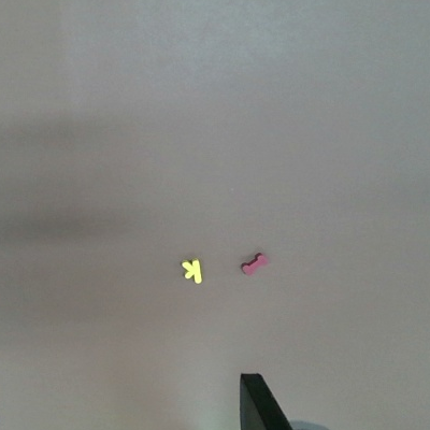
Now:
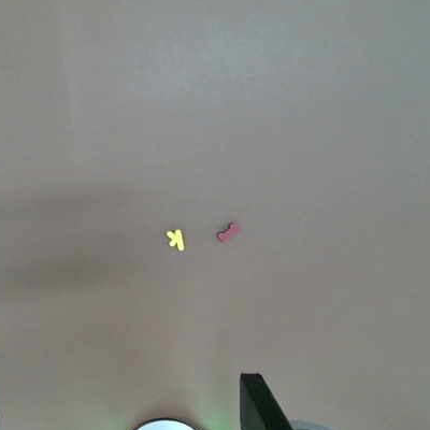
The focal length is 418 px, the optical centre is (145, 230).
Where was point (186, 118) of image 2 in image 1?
[214, 130]
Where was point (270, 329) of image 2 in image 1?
[291, 368]
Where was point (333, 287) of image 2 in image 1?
[368, 326]
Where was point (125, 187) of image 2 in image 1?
[135, 210]
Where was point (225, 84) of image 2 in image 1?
[265, 90]
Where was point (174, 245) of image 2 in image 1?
[191, 277]
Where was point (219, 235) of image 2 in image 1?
[244, 268]
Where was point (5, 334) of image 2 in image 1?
out of view
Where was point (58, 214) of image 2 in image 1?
[54, 238]
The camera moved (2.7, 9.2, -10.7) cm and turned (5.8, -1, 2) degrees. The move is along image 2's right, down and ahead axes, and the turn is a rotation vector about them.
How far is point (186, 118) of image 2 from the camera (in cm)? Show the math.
In image 1: (214, 130)
Lens distortion: small
Without the rotation = (214, 130) rotated by (-5.8, 1, -2) degrees = (217, 171)
Parallax in y = 171 - 118 = 53 px
Pixels from centre = 171 - 230 = -59 px
Depth = (focal length * move down - pixels from centre * move ahead) / parallax = (418 * 9.2 - (-59) * (-10.7)) / 53 = (3845.6 - 631.3) / 53 = 3214.3 / 53 = 60.6 cm
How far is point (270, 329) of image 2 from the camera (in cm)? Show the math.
In image 1: (291, 368)
Lens distortion: small
Without the rotation = (291, 368) rotated by (-5.8, 1, -2) degrees = (311, 412)
Parallax in y = 412 - 329 = 83 px
Pixels from centre = 412 - 230 = 182 px
Depth = (focal length * move down - pixels from centre * move ahead) / parallax = (418 * 9.2 - 182 * (-10.7)) / 83 = (3845.6 - (-1947.4)) / 83 = 5793 / 83 = 69.8 cm
